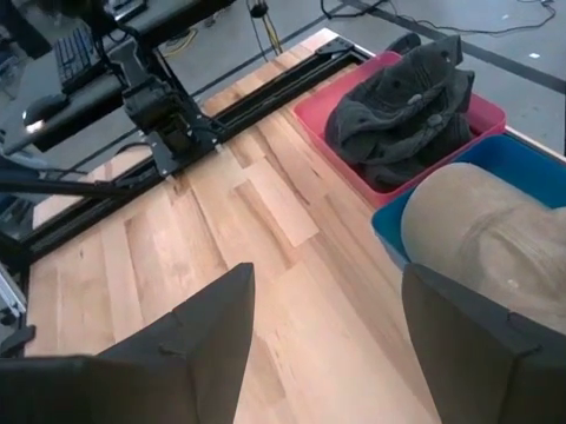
If a horizontal line swept down the image from its top edge, which would it touch first, the tan hat at column 524, row 258 or the dark grey hat at column 405, row 99?
the dark grey hat
Sliding the tan hat at column 524, row 258 straight sideways out of the frame, which way is the longer trip, right or left?
left
Putting the dark grey hat at column 405, row 99 into the spot the tan hat at column 524, row 258 currently occupies means moving it which way in the image, left or right?
right
Swiping the dark grey hat at column 405, row 99 toward the gripper: right or left, from the camera's view?
left
Would the tan hat at column 524, row 258 need a longer hook than the dark grey hat at column 405, row 99 to pull it in to the camera?
no
